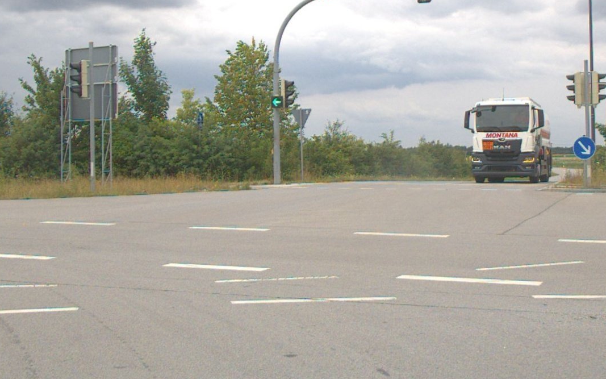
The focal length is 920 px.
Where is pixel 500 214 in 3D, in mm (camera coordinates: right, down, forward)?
(3604, 434, 16835)

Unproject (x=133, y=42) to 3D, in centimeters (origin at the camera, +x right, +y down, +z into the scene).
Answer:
(-671, -552, 3596)

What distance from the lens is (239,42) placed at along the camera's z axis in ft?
122

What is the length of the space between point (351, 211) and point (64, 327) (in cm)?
1071

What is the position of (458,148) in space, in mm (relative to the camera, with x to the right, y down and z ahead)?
(12091, -3023, 71460)

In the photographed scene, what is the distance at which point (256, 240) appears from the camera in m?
13.1

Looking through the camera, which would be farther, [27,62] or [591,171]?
[27,62]

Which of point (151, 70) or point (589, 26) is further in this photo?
point (151, 70)

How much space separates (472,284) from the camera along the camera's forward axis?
9.10m

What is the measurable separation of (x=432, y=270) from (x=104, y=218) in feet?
28.0

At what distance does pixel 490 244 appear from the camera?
1232cm

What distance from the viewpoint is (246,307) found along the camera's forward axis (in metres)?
8.14

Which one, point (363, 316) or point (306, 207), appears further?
point (306, 207)

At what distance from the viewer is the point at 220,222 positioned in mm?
15868

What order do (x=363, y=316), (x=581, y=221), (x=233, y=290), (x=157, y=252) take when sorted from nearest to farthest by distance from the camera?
(x=363, y=316) < (x=233, y=290) < (x=157, y=252) < (x=581, y=221)

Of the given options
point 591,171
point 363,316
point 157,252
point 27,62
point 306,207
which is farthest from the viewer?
point 27,62

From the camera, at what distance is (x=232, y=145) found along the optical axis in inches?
1349

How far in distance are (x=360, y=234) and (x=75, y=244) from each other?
162 inches

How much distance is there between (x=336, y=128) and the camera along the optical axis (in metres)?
45.3

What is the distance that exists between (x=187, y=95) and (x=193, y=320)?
2768 cm

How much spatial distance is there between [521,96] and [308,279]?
1113 inches

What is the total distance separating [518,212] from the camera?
17.3 metres

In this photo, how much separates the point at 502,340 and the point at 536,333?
1.15 ft
